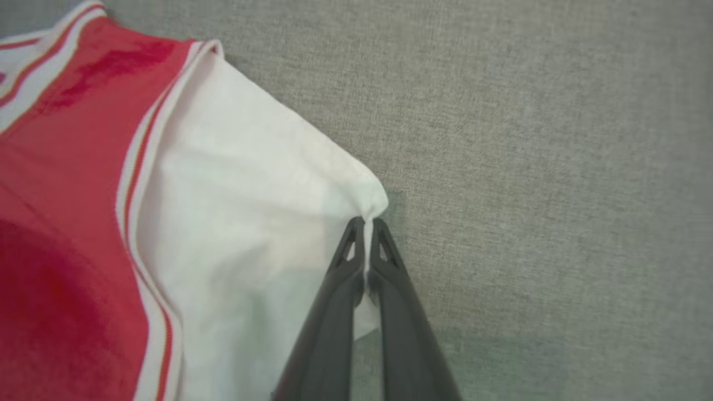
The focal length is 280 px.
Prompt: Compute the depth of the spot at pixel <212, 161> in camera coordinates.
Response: 114 mm

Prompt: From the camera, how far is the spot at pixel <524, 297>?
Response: 116 mm

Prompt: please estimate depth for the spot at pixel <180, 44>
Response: 117 mm

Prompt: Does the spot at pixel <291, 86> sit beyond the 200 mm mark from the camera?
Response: Nope

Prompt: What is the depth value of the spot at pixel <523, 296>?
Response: 116 mm

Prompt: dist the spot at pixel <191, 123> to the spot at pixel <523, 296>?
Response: 161 mm

